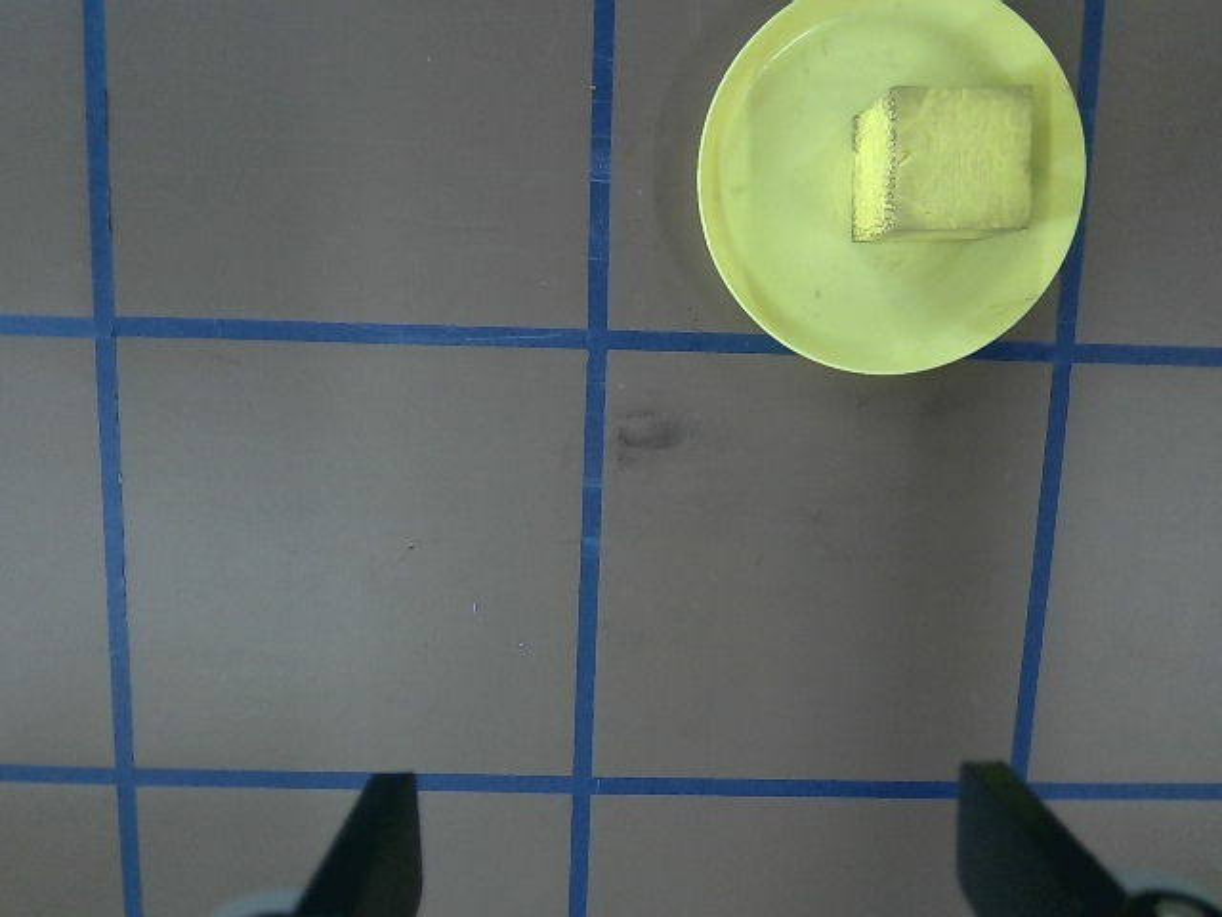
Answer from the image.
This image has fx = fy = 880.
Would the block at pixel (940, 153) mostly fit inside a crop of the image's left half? no
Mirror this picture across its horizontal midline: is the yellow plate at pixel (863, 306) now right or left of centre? right
